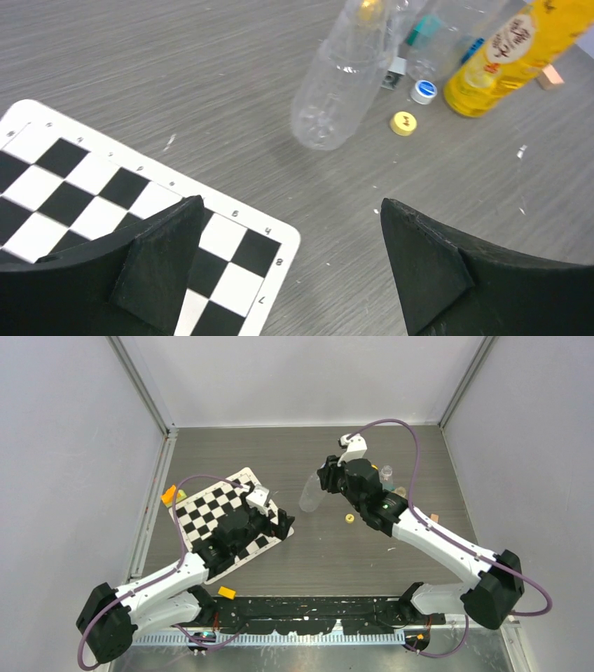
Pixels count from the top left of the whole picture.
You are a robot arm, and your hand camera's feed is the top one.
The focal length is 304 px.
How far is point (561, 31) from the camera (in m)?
0.286
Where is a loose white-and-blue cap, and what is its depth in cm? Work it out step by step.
Pixel: (424, 92)
Edge pixels: (417, 103), (429, 82)
Span in pixels = √((429 - 417)² + (103 - 82)²) = 24 px
Actual span ≈ 3.4 cm
Distance from the camera = focal length × actual span / span in pixels = 304 × 3.4 / 24 = 43.1 cm
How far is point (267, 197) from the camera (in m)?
0.322
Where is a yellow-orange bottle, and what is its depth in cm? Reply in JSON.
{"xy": [504, 57], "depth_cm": 32.7}
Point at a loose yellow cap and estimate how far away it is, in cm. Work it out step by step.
Pixel: (403, 124)
Edge pixels: (393, 117), (413, 130)
Span in pixels = √((413 - 393)² + (130 - 117)²) = 24 px
Actual span ≈ 3.0 cm
Distance from the camera = focal length × actual span / span in pixels = 304 × 3.0 / 24 = 38.0 cm
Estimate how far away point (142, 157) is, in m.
0.319
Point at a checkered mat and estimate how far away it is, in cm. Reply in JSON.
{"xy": [71, 182], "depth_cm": 29.7}
